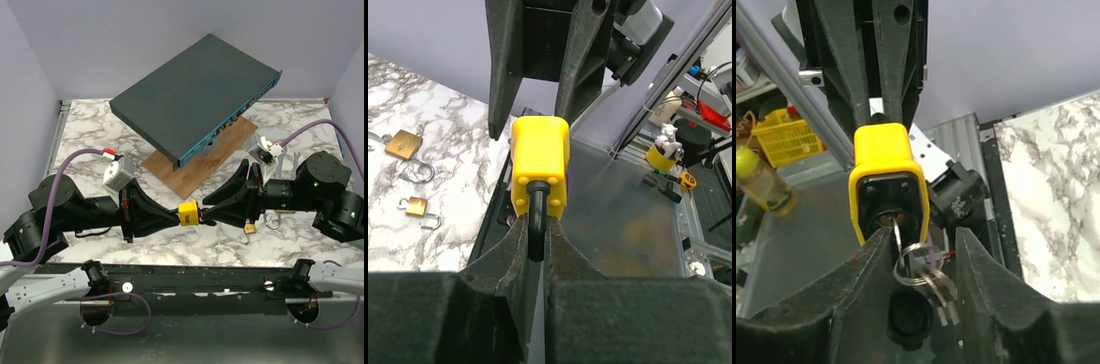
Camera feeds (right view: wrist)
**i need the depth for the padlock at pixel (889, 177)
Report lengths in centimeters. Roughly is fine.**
~14 centimeters.

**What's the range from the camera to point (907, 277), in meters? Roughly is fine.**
~0.15 meters.

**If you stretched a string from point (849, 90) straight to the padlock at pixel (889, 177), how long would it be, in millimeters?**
~68 millimeters.

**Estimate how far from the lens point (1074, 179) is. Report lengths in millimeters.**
~636 millimeters.

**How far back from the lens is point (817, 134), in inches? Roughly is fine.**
~32 inches.

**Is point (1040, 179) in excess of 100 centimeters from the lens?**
No.

